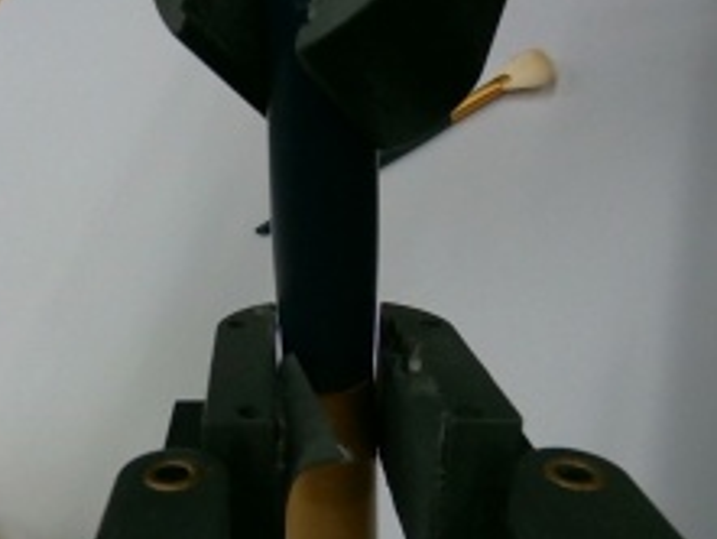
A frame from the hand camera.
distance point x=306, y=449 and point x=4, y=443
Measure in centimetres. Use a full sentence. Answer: The actual distance between point x=306, y=449 and point x=4, y=443 is close to 28.2 cm.
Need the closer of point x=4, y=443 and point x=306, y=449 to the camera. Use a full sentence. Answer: Of point x=4, y=443 and point x=306, y=449, the one in front from the camera's view is point x=306, y=449.
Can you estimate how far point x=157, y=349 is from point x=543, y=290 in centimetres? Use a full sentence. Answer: Point x=157, y=349 lies at a distance from point x=543, y=290 of about 17.0 cm.
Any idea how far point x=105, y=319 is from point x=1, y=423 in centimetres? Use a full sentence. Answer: The Euclidean distance from point x=105, y=319 to point x=1, y=423 measures 6.8 cm.
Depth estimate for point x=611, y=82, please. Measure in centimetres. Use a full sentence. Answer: The distance from the camera to point x=611, y=82 comes out to 35.1 cm.
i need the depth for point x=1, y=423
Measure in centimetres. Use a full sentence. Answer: The range from the camera to point x=1, y=423 is 30.7 cm.
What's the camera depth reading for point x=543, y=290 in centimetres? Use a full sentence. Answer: In camera coordinates, point x=543, y=290 has a depth of 29.5 cm.
